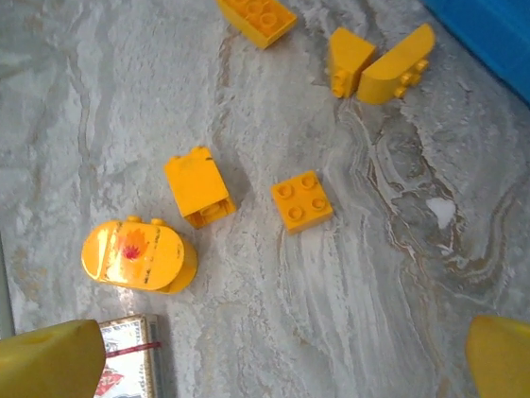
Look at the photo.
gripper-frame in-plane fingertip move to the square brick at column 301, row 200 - Right 0.5 inches and down 1.3 inches
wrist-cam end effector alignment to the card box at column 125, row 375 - Left 3.6 inches and down 4.4 inches
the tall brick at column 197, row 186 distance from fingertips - 6.1 inches
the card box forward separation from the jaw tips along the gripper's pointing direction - 3.0 inches
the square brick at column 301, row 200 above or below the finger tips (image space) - Above
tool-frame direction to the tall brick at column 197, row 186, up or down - Down
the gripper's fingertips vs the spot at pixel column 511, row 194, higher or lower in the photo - Lower
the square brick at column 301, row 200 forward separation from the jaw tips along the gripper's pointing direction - 5.7 inches
